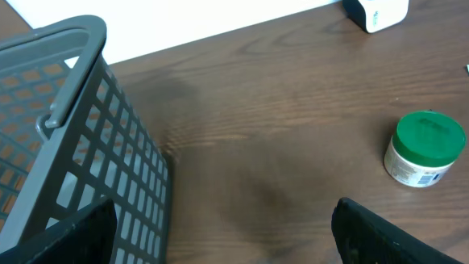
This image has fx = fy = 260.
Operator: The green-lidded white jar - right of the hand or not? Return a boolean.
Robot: True
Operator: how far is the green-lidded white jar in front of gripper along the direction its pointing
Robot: To be level with the green-lidded white jar, the gripper must still advance 7.1 in.
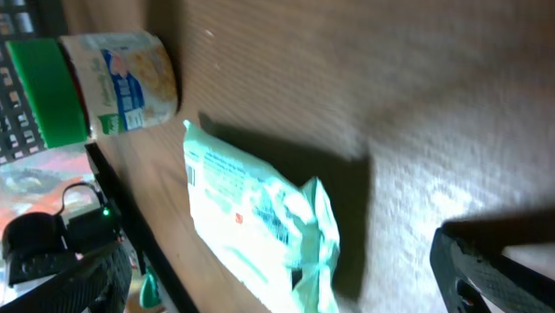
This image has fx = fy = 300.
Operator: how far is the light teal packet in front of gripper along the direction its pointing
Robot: To be level with the light teal packet, the gripper must still advance 1.2 in.
